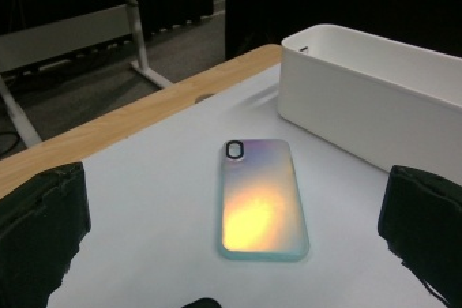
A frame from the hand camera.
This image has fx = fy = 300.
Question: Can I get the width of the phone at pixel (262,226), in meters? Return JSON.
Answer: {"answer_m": 0.073}

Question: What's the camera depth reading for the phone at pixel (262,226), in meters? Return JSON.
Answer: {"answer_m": 0.259}

